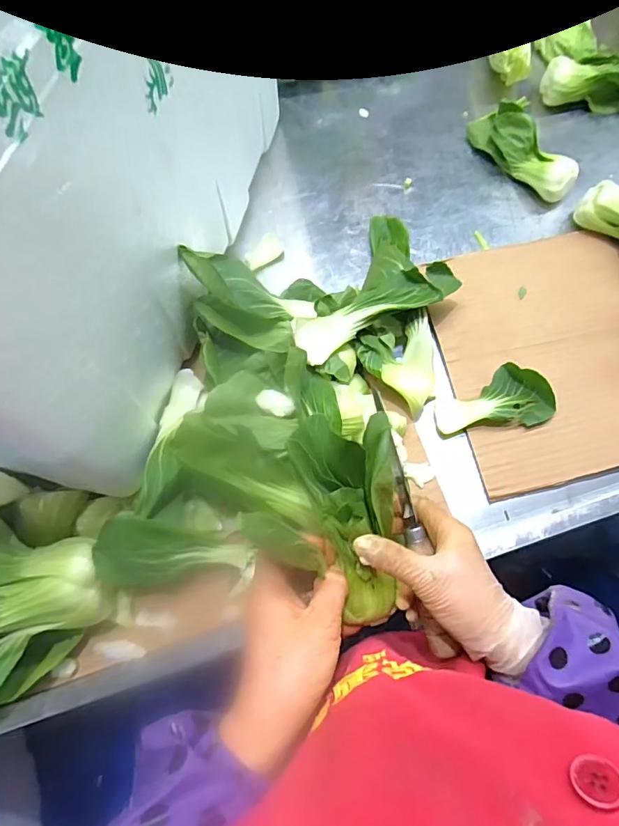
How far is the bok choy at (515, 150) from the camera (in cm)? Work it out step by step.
Edge pixels: (490, 112), (560, 200)
Physical size ≈ 14.1 cm
Apparent size = √((560 - 490)² + (200 - 112)²) = 112 px
Focal length ≈ 480 px
Distance from the camera = focal length · physical size / apparent size = 480 · 14.1 / 112 = 60.4 cm
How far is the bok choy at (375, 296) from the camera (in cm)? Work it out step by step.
Edge pixels: (307, 362), (447, 265)
Physical size ≈ 18.4 cm
Apparent size = √((447 - 307)² + (362 - 265)²) = 170 px
Distance from the camera = focal length · physical size / apparent size = 480 · 18.4 / 170 = 52.0 cm
